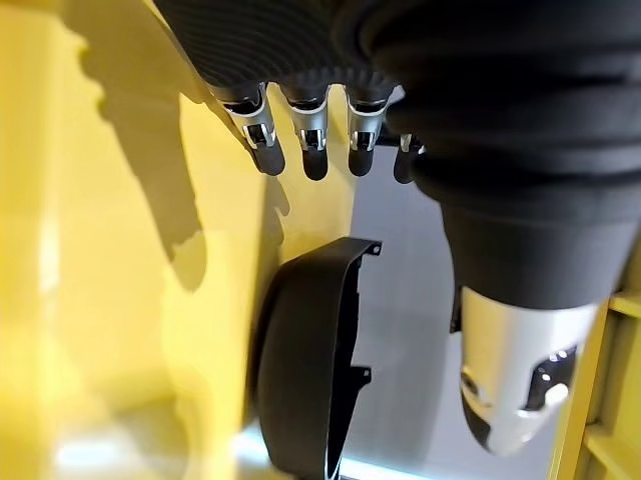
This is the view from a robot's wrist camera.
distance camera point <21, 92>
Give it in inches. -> Depth: 2.6 inches.
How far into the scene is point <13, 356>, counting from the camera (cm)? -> The camera is 7.2 centimetres from point <13, 356>.
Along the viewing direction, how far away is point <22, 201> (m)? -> Depth: 0.069 metres.
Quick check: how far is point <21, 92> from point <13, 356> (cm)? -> Approximately 5.9 centimetres.
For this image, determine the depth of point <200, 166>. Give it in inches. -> The depth is 4.8 inches.
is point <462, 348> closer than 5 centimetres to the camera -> No.
